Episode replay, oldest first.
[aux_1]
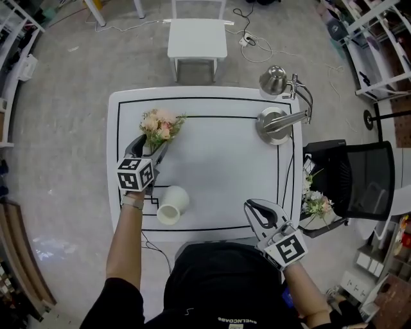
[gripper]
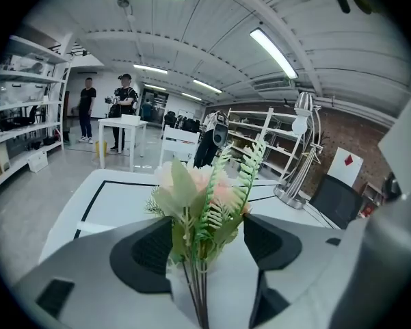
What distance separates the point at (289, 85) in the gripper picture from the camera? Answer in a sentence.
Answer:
As far as I can tell, the point at (289, 85) in the gripper picture is 1.68 m from the camera.
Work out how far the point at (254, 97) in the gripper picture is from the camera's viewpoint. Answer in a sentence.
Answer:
The point at (254, 97) in the gripper picture lies at roughly 3.47 m from the camera.
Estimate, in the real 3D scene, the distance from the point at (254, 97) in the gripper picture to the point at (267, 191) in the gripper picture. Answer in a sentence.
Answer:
A string stretched from the point at (254, 97) in the gripper picture to the point at (267, 191) in the gripper picture would measure 4.51 m.
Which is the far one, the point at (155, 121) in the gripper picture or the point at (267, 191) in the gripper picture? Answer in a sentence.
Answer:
As for the point at (155, 121) in the gripper picture and the point at (267, 191) in the gripper picture, the farther away is the point at (155, 121) in the gripper picture.
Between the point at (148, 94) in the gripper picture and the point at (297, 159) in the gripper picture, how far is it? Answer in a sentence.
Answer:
Measured point to point, the point at (297, 159) in the gripper picture and the point at (148, 94) in the gripper picture are 7.01 m apart.
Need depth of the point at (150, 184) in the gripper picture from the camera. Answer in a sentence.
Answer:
The camera is separated from the point at (150, 184) in the gripper picture by 0.22 m.
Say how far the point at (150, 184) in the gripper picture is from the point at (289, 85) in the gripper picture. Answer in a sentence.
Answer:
Going straight from the point at (150, 184) in the gripper picture to the point at (289, 85) in the gripper picture covers 3.22 m.
